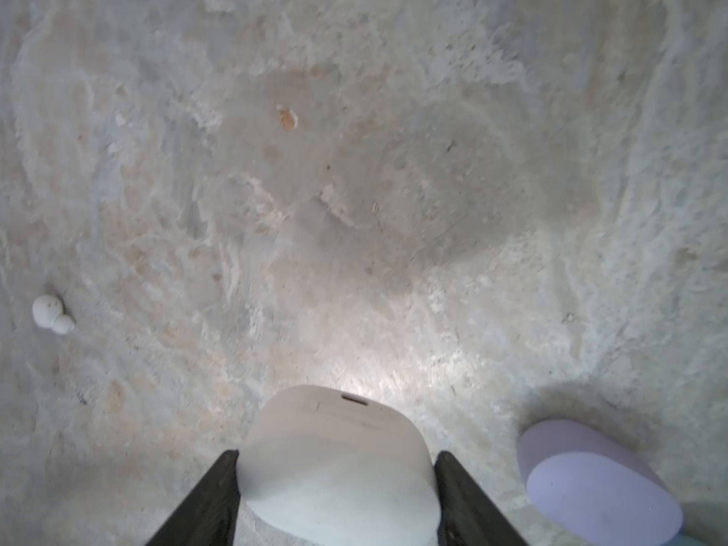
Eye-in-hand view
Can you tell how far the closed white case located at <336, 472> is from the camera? 7.5 centimetres from the camera.
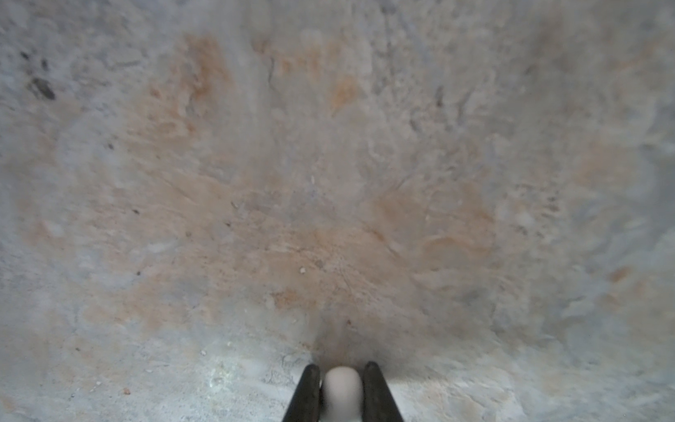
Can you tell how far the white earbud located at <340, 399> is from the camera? 8.4 centimetres from the camera.
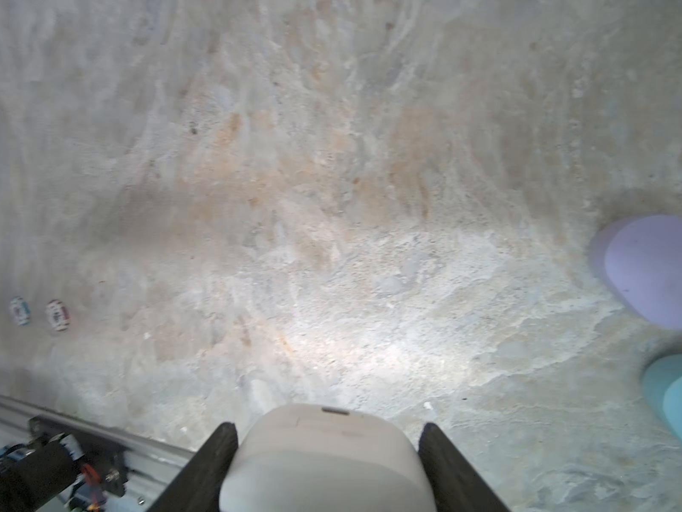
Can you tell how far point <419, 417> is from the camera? 22.8 centimetres from the camera.
